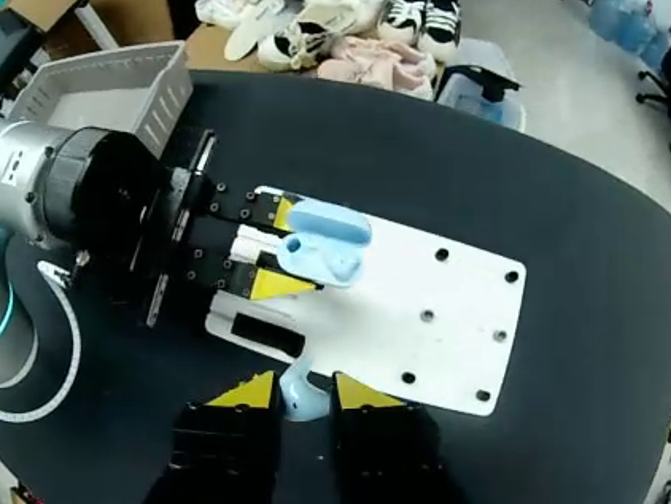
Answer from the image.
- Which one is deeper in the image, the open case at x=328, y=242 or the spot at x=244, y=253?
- The spot at x=244, y=253
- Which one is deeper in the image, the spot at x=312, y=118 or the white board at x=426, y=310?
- The spot at x=312, y=118
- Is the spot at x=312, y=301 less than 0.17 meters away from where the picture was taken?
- No
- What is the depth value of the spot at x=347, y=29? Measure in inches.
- About 26.3 inches
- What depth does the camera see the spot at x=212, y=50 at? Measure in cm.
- About 72.8 centimeters
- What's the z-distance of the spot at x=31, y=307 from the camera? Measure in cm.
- About 31.6 centimeters
